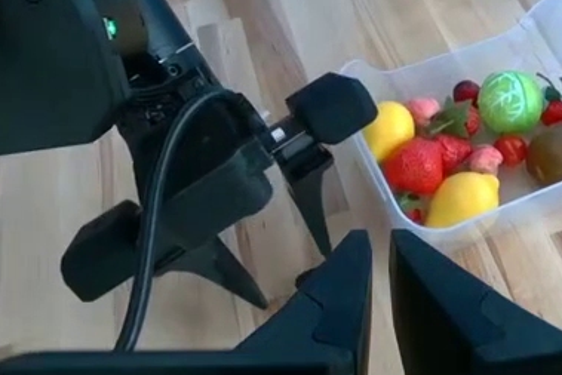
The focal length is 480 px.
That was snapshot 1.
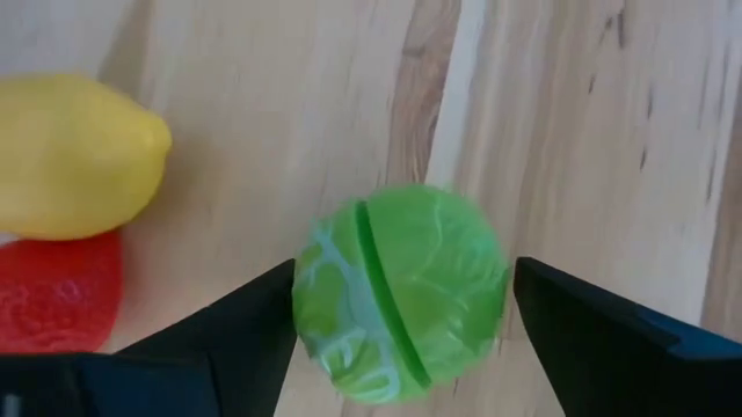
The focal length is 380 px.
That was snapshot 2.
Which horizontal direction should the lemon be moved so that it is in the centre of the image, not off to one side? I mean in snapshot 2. right
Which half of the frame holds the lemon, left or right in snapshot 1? right
